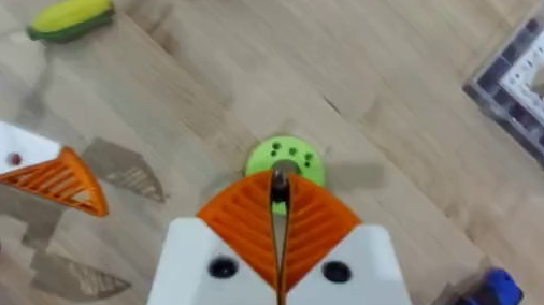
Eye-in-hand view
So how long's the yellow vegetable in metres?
0.099 metres
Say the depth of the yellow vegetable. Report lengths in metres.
0.420 metres
